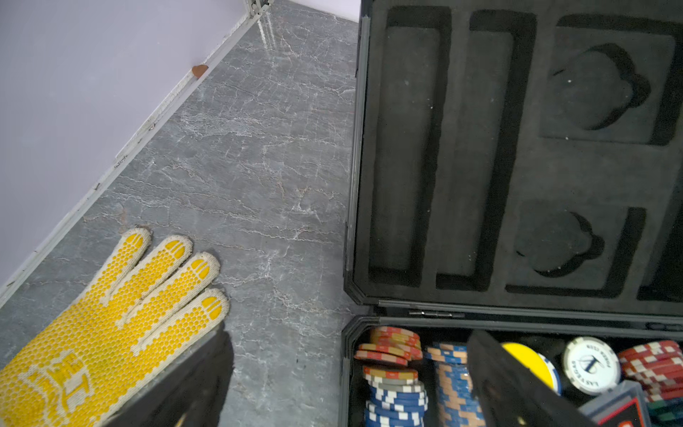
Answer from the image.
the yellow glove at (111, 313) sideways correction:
Left by 20.6 cm
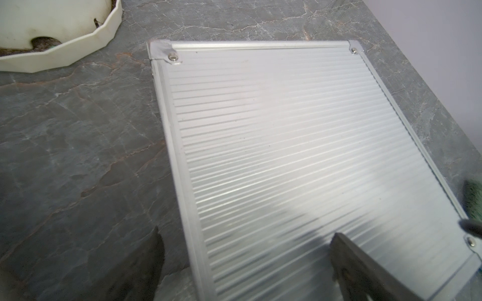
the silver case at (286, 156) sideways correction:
Right by 3.0 cm
